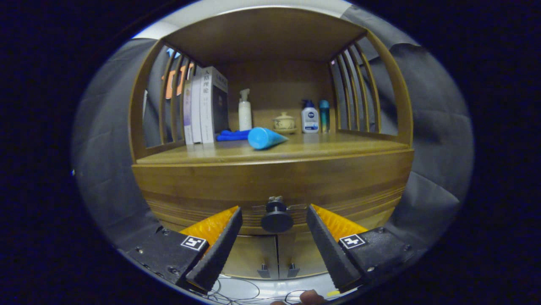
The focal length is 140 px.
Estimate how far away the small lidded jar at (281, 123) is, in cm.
54.7
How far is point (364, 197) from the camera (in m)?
0.159
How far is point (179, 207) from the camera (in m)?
0.152
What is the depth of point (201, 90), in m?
0.349
